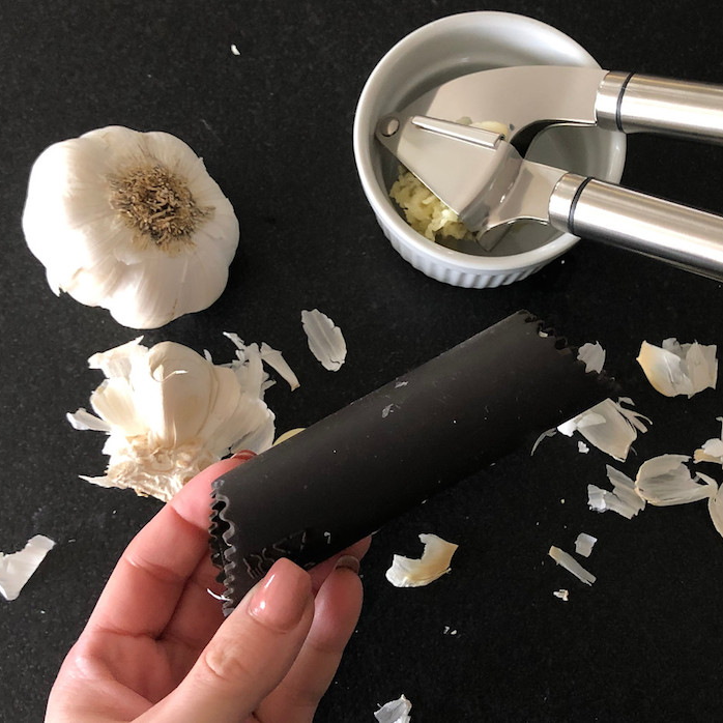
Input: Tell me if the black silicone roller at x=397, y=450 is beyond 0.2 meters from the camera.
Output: Yes.
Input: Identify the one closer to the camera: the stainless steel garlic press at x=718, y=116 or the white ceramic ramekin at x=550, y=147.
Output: The stainless steel garlic press.
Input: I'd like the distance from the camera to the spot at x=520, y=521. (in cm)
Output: 38.8 centimeters.
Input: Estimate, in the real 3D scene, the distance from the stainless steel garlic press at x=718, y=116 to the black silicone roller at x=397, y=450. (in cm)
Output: 13.2 centimeters.
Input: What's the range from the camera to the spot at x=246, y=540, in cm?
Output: 30.4 centimeters.
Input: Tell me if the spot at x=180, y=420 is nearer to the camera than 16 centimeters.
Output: No.
